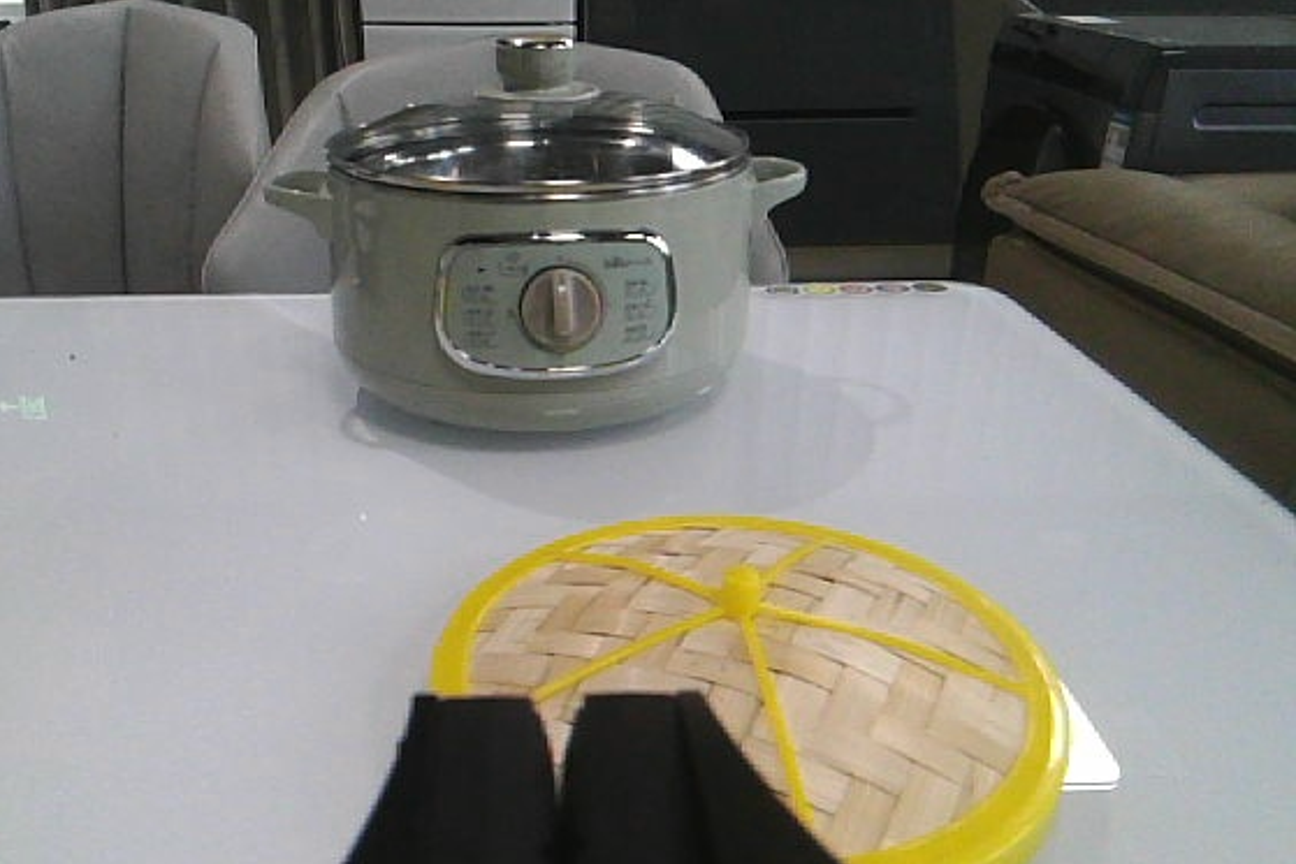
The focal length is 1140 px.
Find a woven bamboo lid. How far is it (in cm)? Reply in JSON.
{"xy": [882, 693], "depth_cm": 37.1}
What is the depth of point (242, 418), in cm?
65.8
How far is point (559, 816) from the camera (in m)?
0.100
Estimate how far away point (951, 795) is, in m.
0.342
